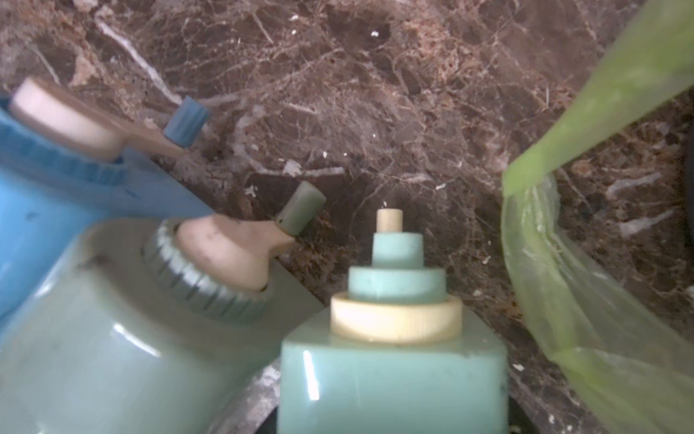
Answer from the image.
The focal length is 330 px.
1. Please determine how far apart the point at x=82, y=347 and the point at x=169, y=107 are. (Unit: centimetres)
13.1
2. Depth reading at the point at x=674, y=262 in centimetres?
12.1
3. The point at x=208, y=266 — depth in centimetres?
8.5
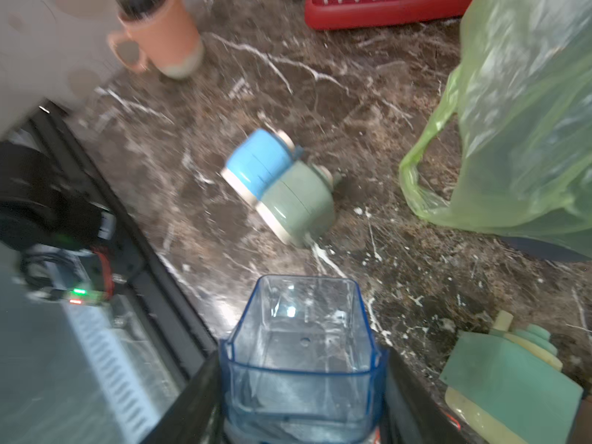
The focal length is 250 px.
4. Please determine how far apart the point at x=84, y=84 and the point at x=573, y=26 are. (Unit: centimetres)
69.6
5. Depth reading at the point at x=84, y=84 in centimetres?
50.6
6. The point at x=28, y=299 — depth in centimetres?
35.3
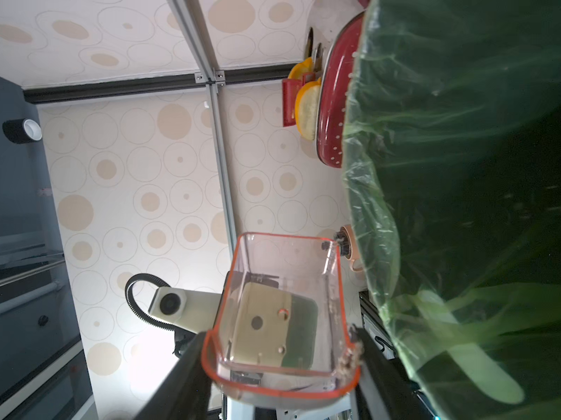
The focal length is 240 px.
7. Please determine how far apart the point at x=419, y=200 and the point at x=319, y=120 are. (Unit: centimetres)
25.7
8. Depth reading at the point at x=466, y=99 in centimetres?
15.7
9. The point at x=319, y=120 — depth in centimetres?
39.1
